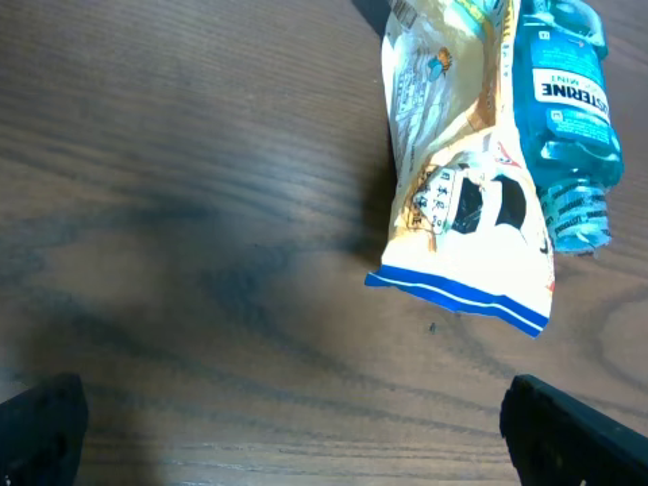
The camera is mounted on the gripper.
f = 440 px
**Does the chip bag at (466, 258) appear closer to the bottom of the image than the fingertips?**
No.

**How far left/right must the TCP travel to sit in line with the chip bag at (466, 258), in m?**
Roughly 0.071 metres right for the chip bag at (466, 258).

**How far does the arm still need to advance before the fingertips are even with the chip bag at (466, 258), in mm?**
Around 85 millimetres to go.

